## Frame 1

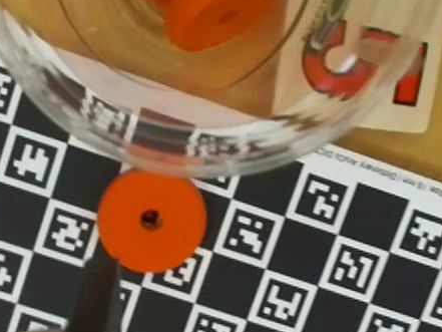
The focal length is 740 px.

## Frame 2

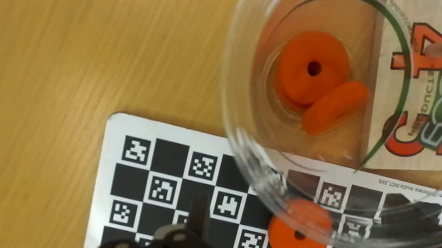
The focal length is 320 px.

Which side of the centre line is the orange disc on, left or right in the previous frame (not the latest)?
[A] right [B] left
B

